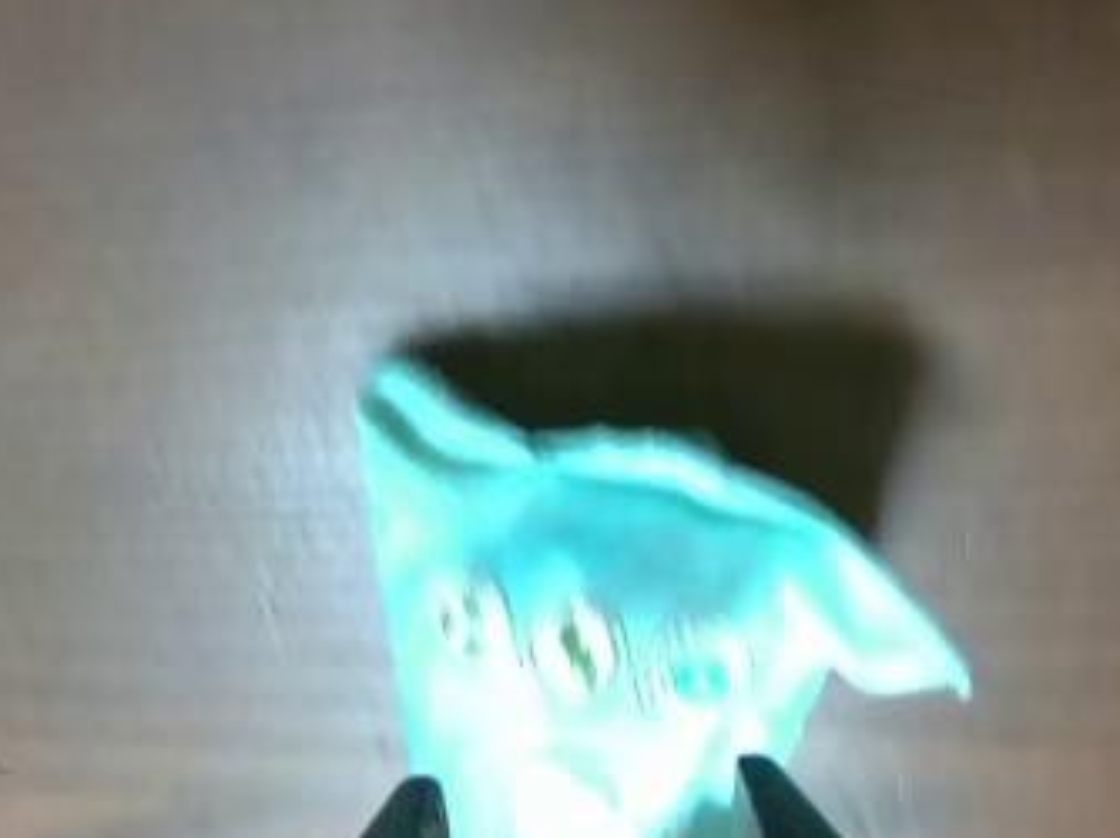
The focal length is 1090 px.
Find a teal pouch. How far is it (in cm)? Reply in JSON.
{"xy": [632, 594], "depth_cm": 12.5}
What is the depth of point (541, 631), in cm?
12.7
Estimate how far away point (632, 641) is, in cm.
12.4
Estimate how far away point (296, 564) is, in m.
0.164
